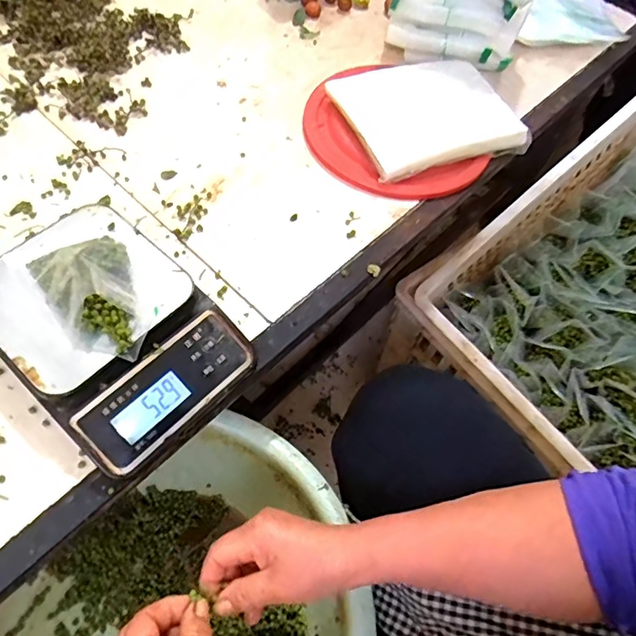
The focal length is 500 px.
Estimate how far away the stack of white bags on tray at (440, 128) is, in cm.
62.5
